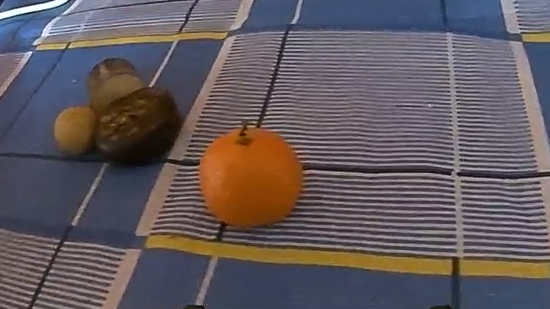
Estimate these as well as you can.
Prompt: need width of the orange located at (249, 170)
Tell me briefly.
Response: roughly 1.6 inches

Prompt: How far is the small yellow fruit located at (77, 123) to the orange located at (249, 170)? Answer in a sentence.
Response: I'd say 4.5 inches.

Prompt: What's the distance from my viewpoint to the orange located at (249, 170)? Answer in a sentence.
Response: It's roughly 7.1 inches from the lens.

